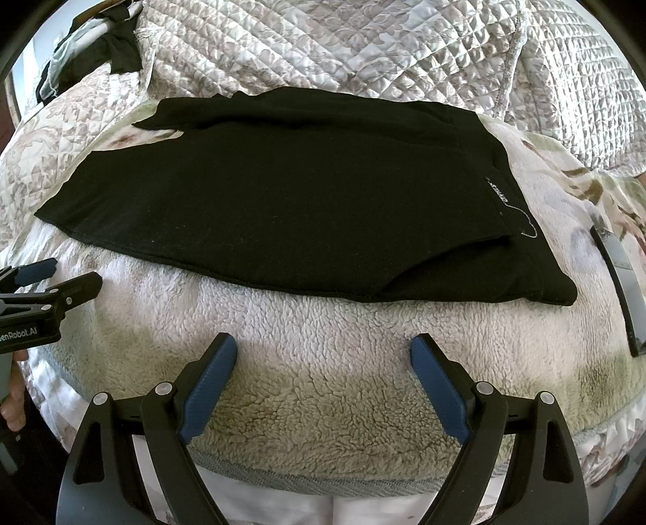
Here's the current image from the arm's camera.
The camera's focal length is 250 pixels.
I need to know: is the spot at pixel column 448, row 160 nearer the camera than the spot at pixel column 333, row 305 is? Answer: nope
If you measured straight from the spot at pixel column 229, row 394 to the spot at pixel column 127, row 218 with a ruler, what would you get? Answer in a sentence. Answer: The distance from the spot at pixel column 229, row 394 to the spot at pixel column 127, row 218 is 0.161 m.
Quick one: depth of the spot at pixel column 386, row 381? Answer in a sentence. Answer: The range from the camera to the spot at pixel column 386, row 381 is 0.098 m.
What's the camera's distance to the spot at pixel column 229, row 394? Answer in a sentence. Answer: The distance from the camera to the spot at pixel column 229, row 394 is 0.093 m.
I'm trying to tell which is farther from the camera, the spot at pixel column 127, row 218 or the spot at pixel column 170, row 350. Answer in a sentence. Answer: Of the two, the spot at pixel column 127, row 218 and the spot at pixel column 170, row 350, the farther is the spot at pixel column 127, row 218.
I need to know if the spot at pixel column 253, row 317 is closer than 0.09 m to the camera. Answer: nope
